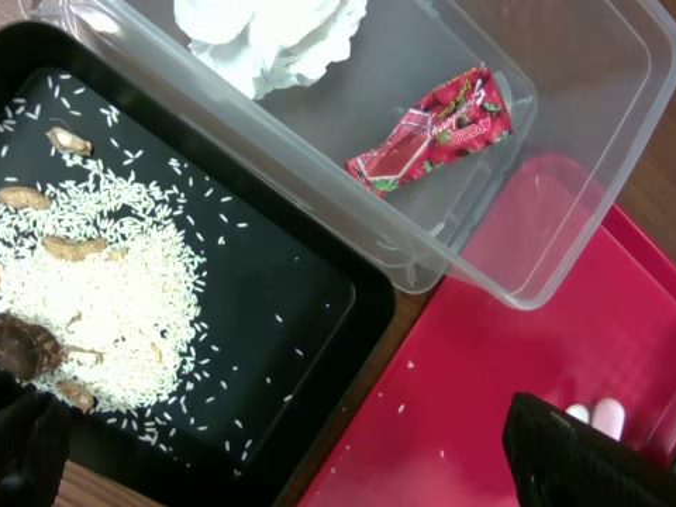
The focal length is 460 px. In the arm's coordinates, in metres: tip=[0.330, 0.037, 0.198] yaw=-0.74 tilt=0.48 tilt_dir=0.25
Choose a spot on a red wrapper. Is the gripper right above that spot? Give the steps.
Red wrapper: pixel (457, 121)
Spot straight below the gripper: (196, 287)
Offset right in the image ≈ 0.178 m
Offset up in the image ≈ 0.115 m
Image right, in the arm's axes = (cos(yaw), sin(yaw)) = (cos(-0.74), sin(-0.74)) = (0.738, -0.674)
Image up, in the arm's axes = (-sin(yaw), cos(yaw)) = (0.674, 0.738)
Move = offset right × image right + offset up × image up = 0.178 × (0.738, -0.674) + 0.115 × (0.674, 0.738) = (0.209, -0.035) m
Goal = tip + move = (0.330, 0.037) + (0.209, -0.035) = (0.539, 0.002) m
Distance to move = √(0.209² + (-0.035)²) = 0.212 m
Lined up (within 0.02 m)? 0.212 ≥ 0.02, so no
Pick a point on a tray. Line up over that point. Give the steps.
Tray: pixel (296, 296)
Spot straight below the gripper: (196, 287)
Offset right in the image ≈ 0.068 m
Offset up in the image ≈ -0.007 m
Image right, in the arm's axes = (cos(yaw), sin(yaw)) = (cos(-0.74), sin(-0.74)) = (0.738, -0.674)
Image up, in the arm's axes = (-sin(yaw), cos(yaw)) = (0.674, 0.738)
Move = offset right × image right + offset up × image up = 0.068 × (0.738, -0.674) + (-0.007) × (0.674, 0.738) = (0.045, -0.051) m
Goal = tip + move = (0.330, 0.037) + (0.045, -0.051) = (0.375, -0.014) m
Distance to move = √(0.045² + (-0.051)²) = 0.068 m
Lined up to begin with (within 0.02 m)? 0.068 ≥ 0.02, so no
